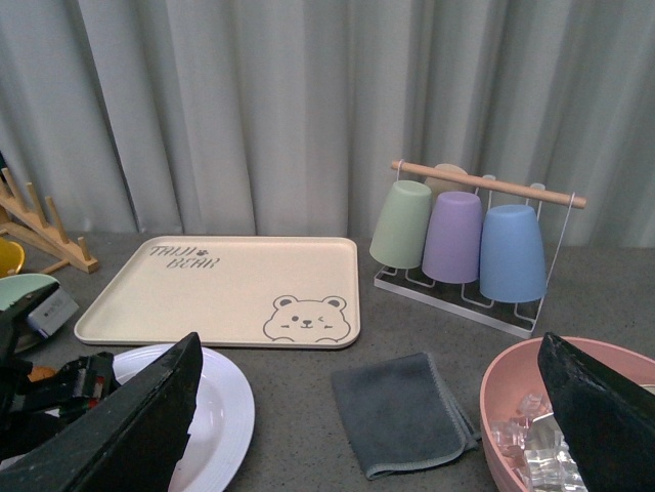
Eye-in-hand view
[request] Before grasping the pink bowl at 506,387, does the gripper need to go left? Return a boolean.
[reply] false
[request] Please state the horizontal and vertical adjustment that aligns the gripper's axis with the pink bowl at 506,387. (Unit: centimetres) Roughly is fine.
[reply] right: 16 cm and down: 24 cm
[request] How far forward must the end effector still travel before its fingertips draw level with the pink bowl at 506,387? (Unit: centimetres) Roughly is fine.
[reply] ~19 cm
